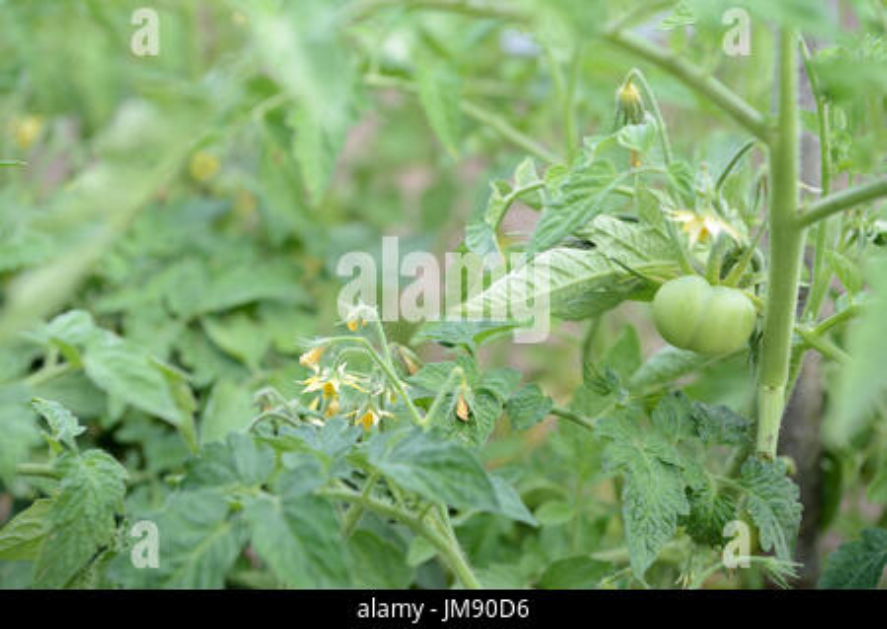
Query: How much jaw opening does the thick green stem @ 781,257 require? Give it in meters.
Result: 0.012 m.
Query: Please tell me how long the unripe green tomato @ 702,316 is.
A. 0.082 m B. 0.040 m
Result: B.
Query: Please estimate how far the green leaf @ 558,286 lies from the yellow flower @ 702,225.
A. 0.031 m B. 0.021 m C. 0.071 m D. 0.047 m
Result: C.
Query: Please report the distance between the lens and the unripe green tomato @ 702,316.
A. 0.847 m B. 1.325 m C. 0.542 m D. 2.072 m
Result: C.
